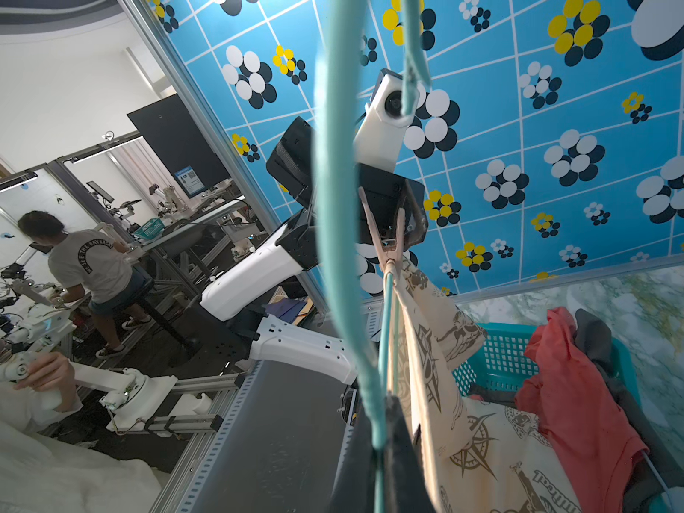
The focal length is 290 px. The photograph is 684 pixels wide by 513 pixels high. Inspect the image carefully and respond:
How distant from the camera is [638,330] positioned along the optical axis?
486mm

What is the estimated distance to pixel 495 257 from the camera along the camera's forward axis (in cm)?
72.1

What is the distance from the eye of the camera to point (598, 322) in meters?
0.41

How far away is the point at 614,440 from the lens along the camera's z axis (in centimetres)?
32.6

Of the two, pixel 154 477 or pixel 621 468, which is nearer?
pixel 621 468

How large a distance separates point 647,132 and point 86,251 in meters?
2.79

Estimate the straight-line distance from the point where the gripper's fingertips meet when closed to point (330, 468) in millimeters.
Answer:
573

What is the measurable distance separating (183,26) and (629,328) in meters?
1.03

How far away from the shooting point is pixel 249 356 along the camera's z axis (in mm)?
503

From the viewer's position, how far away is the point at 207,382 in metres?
0.88

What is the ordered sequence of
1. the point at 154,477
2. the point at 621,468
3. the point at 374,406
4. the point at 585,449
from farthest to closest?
the point at 154,477
the point at 585,449
the point at 621,468
the point at 374,406

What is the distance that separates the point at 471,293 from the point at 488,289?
4.7 centimetres

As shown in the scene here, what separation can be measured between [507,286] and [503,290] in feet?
0.10

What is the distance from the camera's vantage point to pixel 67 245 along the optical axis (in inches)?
80.23

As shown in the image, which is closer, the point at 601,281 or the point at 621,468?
the point at 621,468

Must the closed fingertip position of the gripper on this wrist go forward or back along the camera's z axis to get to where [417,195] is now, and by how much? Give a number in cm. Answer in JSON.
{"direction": "forward", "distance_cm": 16.1}

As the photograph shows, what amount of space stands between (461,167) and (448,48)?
0.22 m

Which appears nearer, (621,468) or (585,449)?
(621,468)

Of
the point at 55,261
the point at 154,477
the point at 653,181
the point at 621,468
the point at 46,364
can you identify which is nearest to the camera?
the point at 621,468

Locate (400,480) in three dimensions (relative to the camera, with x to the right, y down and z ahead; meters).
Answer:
(0.013, 0.045, 0.062)

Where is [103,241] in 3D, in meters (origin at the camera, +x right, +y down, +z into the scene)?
(-1.662, -0.103, 2.177)

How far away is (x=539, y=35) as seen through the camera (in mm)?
459

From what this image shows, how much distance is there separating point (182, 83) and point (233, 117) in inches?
4.35

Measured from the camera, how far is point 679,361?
426mm

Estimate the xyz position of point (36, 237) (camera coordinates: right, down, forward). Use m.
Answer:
(-1.939, -0.116, 2.021)

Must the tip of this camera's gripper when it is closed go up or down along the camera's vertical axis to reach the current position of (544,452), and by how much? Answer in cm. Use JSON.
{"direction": "down", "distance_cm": 17.7}

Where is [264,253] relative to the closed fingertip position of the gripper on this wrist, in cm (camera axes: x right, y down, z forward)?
(-11.3, -5.3, 30.8)
